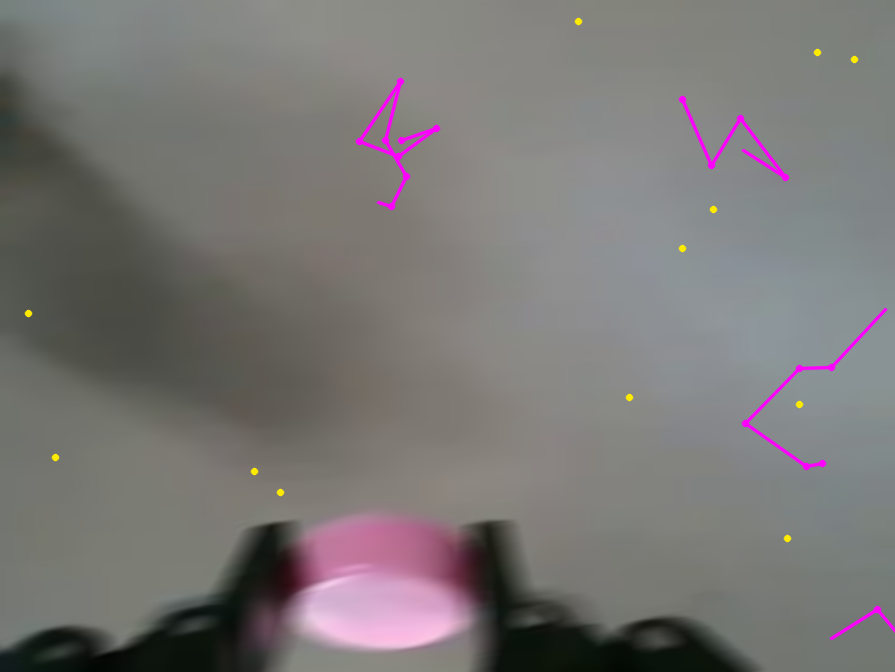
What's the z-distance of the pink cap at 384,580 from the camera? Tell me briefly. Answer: The pink cap at 384,580 sits about 138 mm away.
